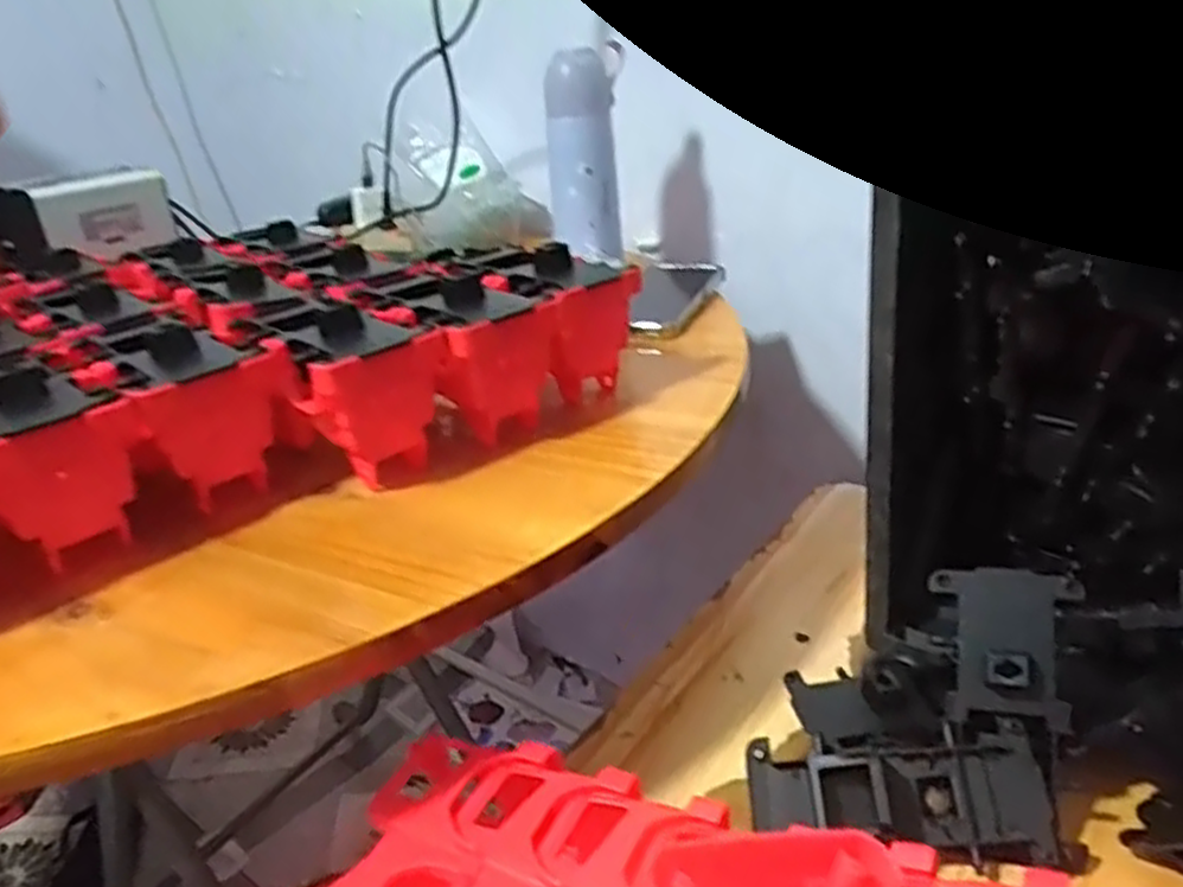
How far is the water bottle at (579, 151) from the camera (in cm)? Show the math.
Endpoints: (583, 46), (584, 259)
Physical size ≈ 21.0 cm
Size in the image = √((584 − 583)² + (259 − 46)²) = 213 px
Focal length ≈ 870 px
Distance = focal length × physical size / size in the image = 870 × 21.0 / 213 = 85.8 cm
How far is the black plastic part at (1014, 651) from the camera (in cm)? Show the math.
Endpoints: (1004, 568), (1004, 714)
Physical size ≈ 7.9 cm
Size in the image = 714 − 568 = 146 px
Distance = focal length × physical size / size in the image = 870 × 7.9 / 146 = 47.1 cm
